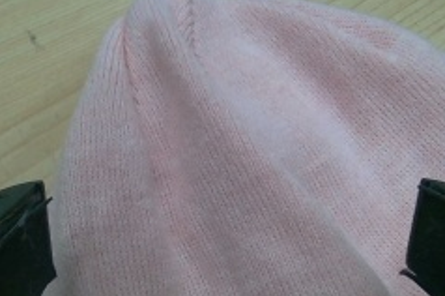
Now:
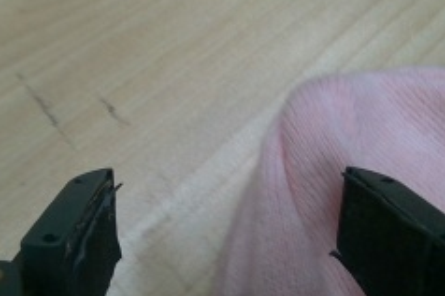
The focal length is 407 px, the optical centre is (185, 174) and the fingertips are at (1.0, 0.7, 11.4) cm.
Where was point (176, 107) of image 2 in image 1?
[85, 41]
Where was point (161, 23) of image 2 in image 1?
out of view
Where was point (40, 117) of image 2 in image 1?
out of view
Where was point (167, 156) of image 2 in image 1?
[67, 73]
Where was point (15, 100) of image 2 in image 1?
out of view
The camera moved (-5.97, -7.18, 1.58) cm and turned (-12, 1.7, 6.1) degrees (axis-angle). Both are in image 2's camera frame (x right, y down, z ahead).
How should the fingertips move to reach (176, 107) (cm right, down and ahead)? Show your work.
Match in image 1: (85, 41)
Lens distortion: small
With the camera's turn undone = (85, 41) rotated by (12, -1.7, -6.1) degrees = (42, -50)
Disparity in y = -50 - 107 = -157 px
Pixels from centre = -50 - 174 = -224 px
Depth = (focal length · move down - pixels from centre · move ahead) / disparity = (407 · (-7.18) - (-224) · 1.58) / (-157) = (-2922.26 - (-353.92)) / (-157) = -2568.34 / (-157) = 16.4 cm
Right of the camera = (x - centre x) · depth / focal length = (176 - 185) · 16.4 / 407 = -0.4 cm
Down from the camera = (y - centre y) · depth / focal length = (107 - 174) · 16.4 / 407 = -2.7 cm
From the fingertips = (right, down, depth) - fingertips = (-0.4, -2.7, 16.4) - (1.0, 0.7, 11.4) = (-1.4, -3.4, 5.0) cm
Between the fingers? no
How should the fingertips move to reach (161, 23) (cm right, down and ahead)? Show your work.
Match in image 1: out of view, so can't triangulate
Depth by eye ≈ 17.3 cm
Right of the camera = (x - centre x) · depth / focal length = (161 - 185) · 17.3 / 407 = -1.0 cm
Down from the camera = (y - centre y) · depth / focal length = (23 - 174) · 17.3 / 407 = -6.4 cm
From the fingertips = (right, down, depth) - fingertips = (-1.0, -6.4, 17.3) - (1.0, 0.7, 11.4) = (-2.0, -7.1, 5.9) cm
Between the fingers? no
